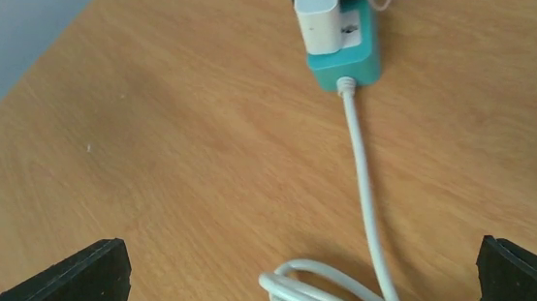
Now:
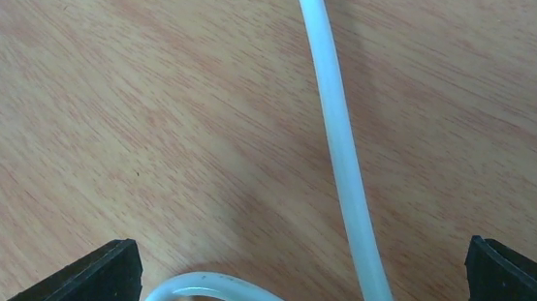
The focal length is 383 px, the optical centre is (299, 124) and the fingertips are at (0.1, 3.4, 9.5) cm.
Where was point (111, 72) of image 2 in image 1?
[262, 165]
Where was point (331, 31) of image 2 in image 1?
[363, 148]
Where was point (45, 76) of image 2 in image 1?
[228, 167]
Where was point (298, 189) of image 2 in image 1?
[347, 219]
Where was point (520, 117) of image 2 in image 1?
[448, 187]
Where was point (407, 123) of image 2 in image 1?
[398, 189]
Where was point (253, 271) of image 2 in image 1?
[326, 258]
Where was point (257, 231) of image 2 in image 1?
[329, 240]
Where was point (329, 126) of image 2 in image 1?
[361, 190]
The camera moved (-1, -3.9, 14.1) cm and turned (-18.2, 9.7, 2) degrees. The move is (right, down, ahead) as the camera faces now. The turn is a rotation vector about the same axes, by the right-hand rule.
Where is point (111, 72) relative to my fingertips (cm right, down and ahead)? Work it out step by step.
In image 1: (262, 165)
Lens distortion: small
Corrected for the turn = (262, 165) rotated by (18.2, -9.7, -2) degrees = (192, 44)
Shift in x = 192 − 111 = 81 px
Pixels from centre = 192 − 299 = -107 px
Depth = (focal length × move right − pixels from centre × move ahead) / shift = (383 × (-1) − (-107) × 14.1) / 81 = (-383 − (-1508.7)) / 81 = 1125.7 / 81 = 13.9 cm
Right of the camera = (x − centre x) × depth / focal length = (111 − 299) × 13.9 / 383 = -6.8 cm
Down from the camera = (y − centre y) × depth / focal length = (72 − 124) × 13.9 / 383 = -1.9 cm
Offset = (right, down, depth) − fingertips = (-6.8, -1.9, 13.9) − (0.1, 3.4, 9.5) = (-6.9, -5.3, 4.4) cm
Would the fingertips close on that exact spot? no
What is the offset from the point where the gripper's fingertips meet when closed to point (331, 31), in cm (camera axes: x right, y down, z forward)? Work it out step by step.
In image 1: (363, 148)
Lens distortion: small
Corrected for the turn = (363, 148) rotated by (18.2, -9.7, -2) degrees = (297, 23)
Shift in x = 297 − 331 = -34 px
Pixels from centre = 297 − 299 = -2 px
Depth = (focal length × move right − pixels from centre × move ahead) / shift = (383 × (-1) − (-2) × 14.1) / (-34) = (-383 − (-28.2)) / (-34) = -354.8 / (-34) = 10.4 cm
Right of the camera = (x − centre x) × depth / focal length = (331 − 299) × 10.4 / 383 = 0.9 cm
Down from the camera = (y − centre y) × depth / focal length = (31 − 124) × 10.4 / 383 = -2.5 cm
Offset = (right, down, depth) − fingertips = (0.9, -2.5, 10.4) − (0.1, 3.4, 9.5) = (0.8, -5.9, 0.9) cm
Would the fingertips close on that exact spot? no
